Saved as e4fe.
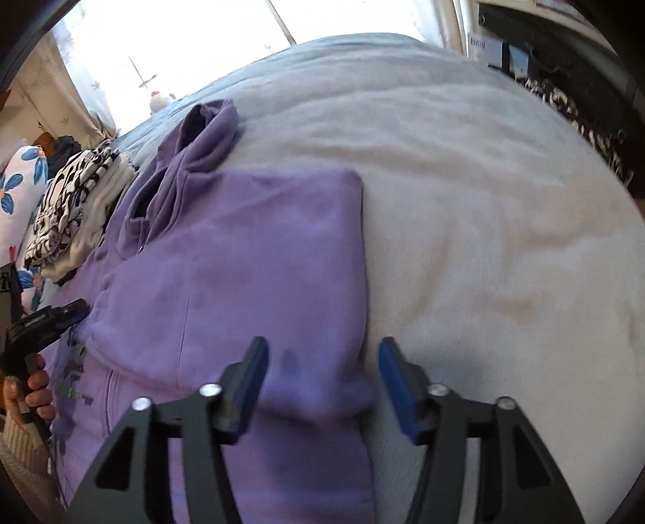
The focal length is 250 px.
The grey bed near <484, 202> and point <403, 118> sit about 16.6 centimeters from each other.
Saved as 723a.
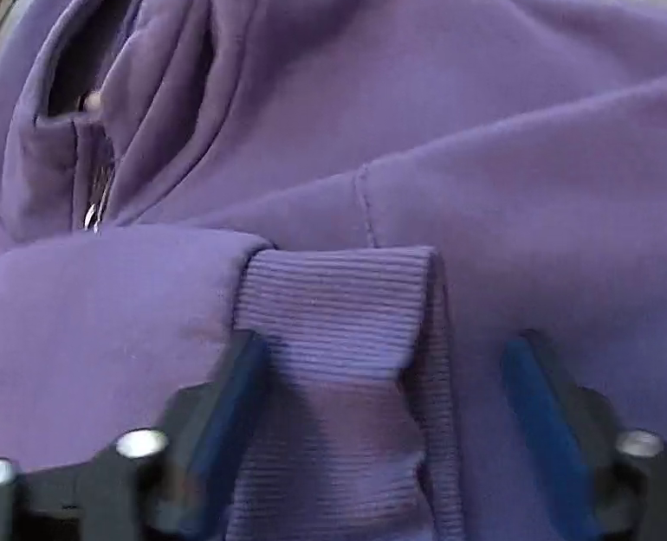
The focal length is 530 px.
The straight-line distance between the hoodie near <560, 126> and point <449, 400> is 7.4 centimeters.
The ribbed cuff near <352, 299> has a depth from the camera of 12.0 centimeters.
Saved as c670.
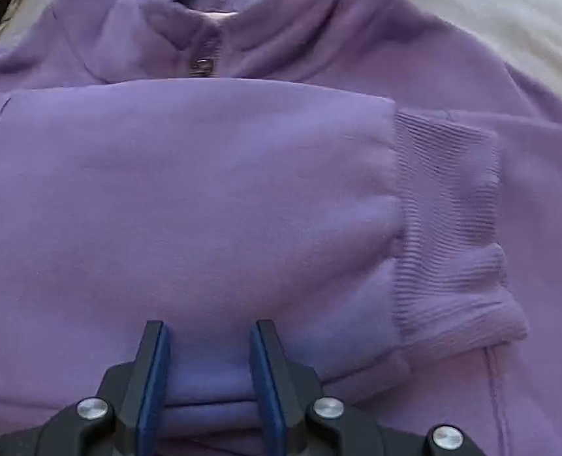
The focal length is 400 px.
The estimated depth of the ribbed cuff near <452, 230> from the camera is 14.4 centimeters.
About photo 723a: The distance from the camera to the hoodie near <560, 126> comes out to 12.4 centimeters.
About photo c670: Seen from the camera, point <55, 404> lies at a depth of 10.6 centimeters.
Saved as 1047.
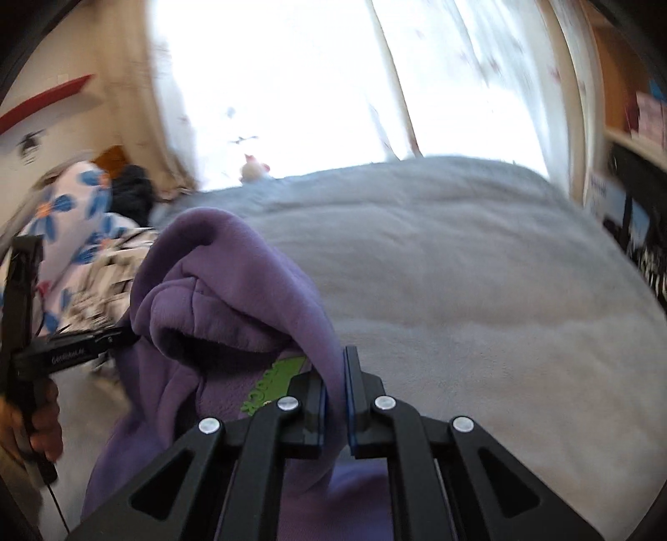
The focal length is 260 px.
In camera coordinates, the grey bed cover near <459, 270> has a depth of 37.1 centimeters.
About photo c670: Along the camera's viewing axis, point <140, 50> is 18.4 centimeters out.
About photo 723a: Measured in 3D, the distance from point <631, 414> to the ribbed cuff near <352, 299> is 6.8 centimeters.
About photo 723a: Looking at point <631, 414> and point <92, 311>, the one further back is point <92, 311>.
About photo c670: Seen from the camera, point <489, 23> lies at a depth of 23.1 centimeters.
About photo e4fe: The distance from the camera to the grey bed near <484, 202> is 17.4 centimeters.
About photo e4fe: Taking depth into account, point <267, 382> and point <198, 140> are 31.1 centimeters apart.
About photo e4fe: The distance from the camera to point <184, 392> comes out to 14.8 centimeters.
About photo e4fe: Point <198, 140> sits 26.5 centimeters from the camera.
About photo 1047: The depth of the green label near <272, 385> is 11.6 centimeters.
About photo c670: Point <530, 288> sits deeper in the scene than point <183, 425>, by 2.9 centimeters.
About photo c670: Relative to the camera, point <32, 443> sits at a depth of 6.3 centimeters.
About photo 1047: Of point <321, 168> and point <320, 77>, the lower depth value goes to point <320, 77>.
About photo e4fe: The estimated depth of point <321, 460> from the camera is 11.0 centimeters.
